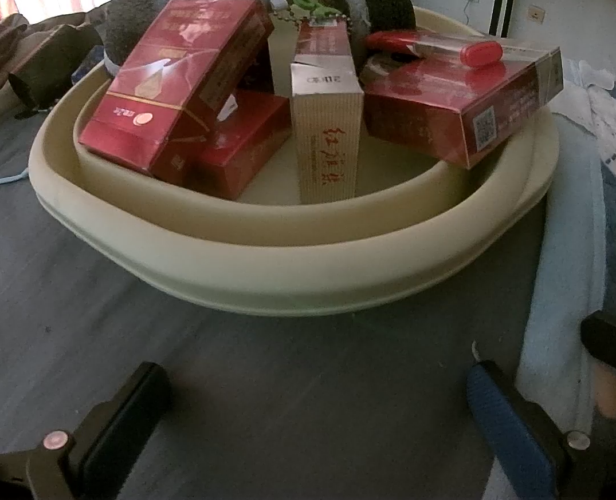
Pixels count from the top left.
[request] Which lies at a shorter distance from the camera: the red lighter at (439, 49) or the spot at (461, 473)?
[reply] The spot at (461, 473) is closer to the camera.
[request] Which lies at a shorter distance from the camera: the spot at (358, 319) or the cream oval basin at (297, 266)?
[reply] The cream oval basin at (297, 266) is closer to the camera.
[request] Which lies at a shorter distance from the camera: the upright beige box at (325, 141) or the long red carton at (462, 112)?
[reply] The long red carton is closer to the camera.
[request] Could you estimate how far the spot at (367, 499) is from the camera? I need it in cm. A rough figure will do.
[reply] Somewhere near 9 centimetres.
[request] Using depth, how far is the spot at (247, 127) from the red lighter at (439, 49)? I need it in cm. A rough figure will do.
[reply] Roughly 10 centimetres in a straight line.
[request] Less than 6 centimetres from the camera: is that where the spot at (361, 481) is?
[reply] Nope.
